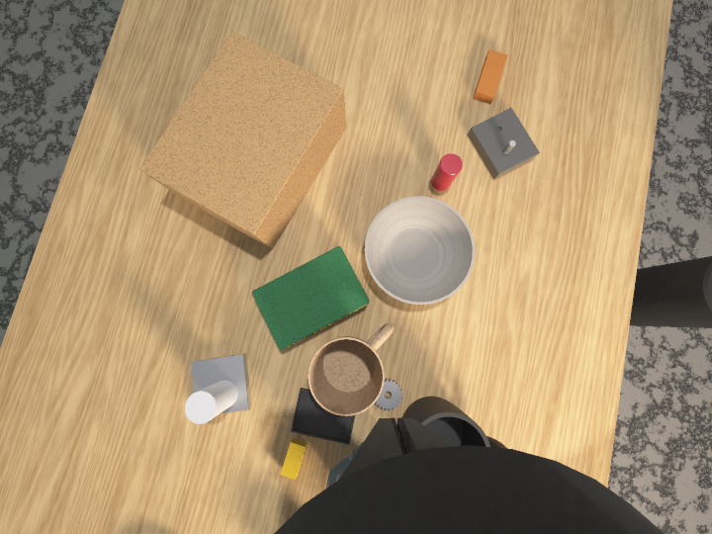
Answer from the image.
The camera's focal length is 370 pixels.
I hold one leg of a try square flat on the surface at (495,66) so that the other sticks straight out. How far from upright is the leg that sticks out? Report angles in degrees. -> 0
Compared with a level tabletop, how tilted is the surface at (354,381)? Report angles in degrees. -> 0
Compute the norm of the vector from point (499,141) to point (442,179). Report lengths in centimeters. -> 9.5
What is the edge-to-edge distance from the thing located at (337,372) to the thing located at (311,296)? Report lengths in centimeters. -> 1.7
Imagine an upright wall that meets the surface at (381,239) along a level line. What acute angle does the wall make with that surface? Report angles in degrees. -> 44
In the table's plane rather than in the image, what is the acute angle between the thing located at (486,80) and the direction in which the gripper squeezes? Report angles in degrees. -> 72
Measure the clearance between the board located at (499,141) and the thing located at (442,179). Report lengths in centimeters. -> 4.8
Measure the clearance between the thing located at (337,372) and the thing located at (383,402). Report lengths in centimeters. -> 0.5
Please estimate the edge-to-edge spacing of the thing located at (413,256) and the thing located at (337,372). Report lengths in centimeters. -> 2.8
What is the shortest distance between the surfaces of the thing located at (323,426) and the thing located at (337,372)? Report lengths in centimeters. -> 0.5
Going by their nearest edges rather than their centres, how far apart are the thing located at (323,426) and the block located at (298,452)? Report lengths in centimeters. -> 0.9
